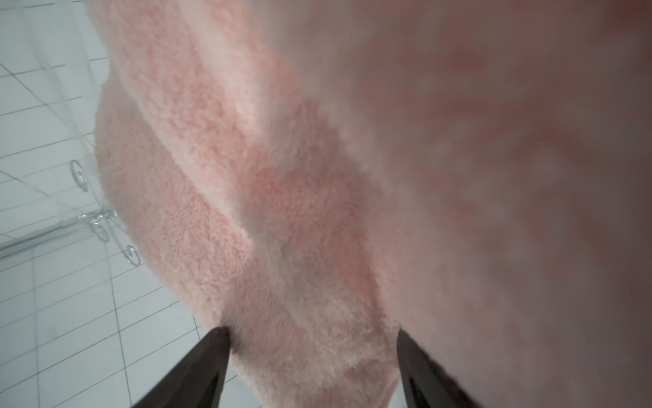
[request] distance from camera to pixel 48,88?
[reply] Around 41.0 cm.
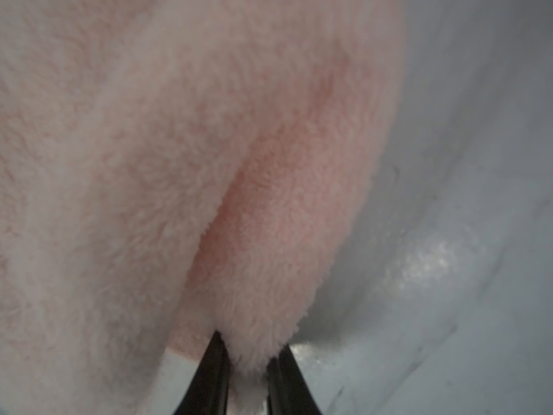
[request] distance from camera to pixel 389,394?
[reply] Around 8.9 cm.
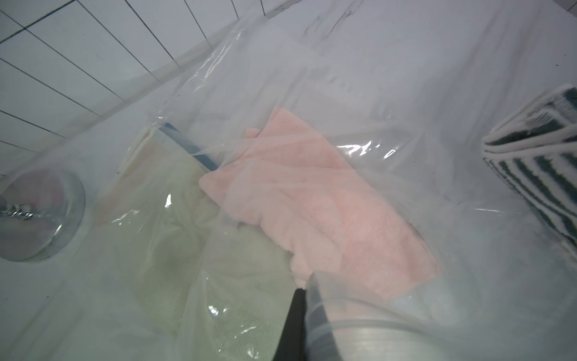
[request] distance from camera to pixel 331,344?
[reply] Around 6.2 cm.
